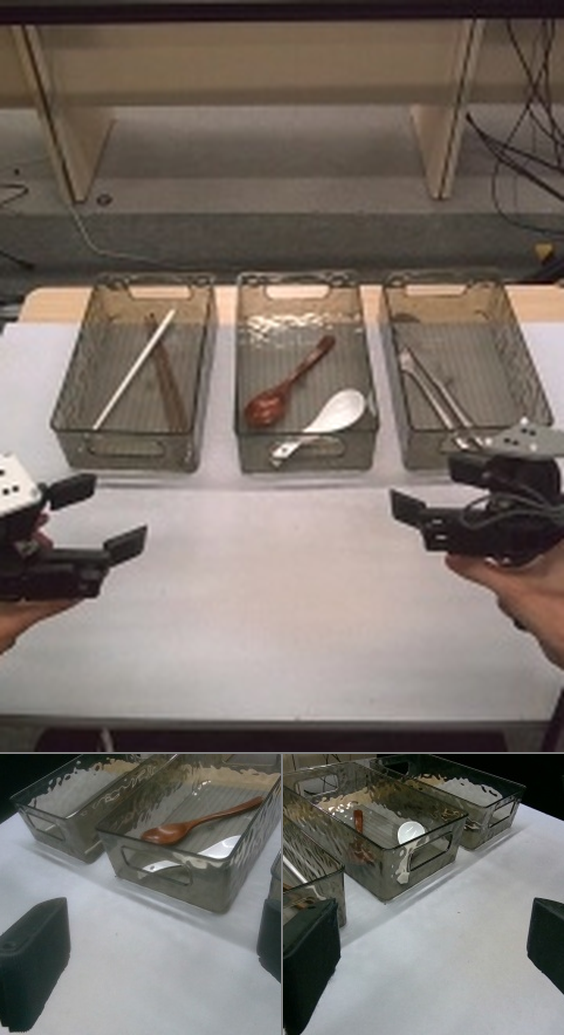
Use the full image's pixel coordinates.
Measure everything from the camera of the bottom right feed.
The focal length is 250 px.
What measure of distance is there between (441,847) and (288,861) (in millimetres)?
223

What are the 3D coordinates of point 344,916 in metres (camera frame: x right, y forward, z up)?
(-0.084, 0.265, -0.023)

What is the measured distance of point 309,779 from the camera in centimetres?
40.7

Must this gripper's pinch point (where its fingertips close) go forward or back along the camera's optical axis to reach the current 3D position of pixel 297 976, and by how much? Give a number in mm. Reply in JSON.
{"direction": "back", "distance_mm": 48}

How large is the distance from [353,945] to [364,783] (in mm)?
348

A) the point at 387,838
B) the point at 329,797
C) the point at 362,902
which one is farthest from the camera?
the point at 329,797

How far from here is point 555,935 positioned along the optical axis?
8.1 cm

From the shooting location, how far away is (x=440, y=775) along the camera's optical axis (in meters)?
0.557

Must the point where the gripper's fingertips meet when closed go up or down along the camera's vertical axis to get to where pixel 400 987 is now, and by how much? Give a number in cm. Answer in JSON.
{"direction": "down", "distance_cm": 7.8}

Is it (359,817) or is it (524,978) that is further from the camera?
(359,817)

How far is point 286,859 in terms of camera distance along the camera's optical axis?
1.090 feet

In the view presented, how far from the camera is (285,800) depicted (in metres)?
0.362

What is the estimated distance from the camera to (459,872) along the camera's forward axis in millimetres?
371

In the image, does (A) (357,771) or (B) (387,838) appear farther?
(A) (357,771)

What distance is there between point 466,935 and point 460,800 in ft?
0.687

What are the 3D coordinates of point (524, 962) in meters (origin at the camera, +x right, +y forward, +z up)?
(0.106, 0.269, -0.072)

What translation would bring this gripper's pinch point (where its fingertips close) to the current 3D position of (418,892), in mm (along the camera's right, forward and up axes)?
(-13, 215, 9)

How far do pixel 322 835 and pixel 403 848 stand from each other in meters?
0.135

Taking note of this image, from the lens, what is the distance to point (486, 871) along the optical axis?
15.08 inches

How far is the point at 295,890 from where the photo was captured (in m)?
0.198

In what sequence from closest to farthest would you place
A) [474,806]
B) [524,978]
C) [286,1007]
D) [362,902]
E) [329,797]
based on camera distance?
[286,1007] → [524,978] → [362,902] → [474,806] → [329,797]

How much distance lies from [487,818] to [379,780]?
201 mm

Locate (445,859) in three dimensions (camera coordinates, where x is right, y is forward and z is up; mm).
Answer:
(30, 362, 49)

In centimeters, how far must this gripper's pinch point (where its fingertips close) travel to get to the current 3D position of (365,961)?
15.7

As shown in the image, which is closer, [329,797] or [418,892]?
[418,892]

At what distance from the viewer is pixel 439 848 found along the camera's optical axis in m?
0.407

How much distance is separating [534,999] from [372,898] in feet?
0.664
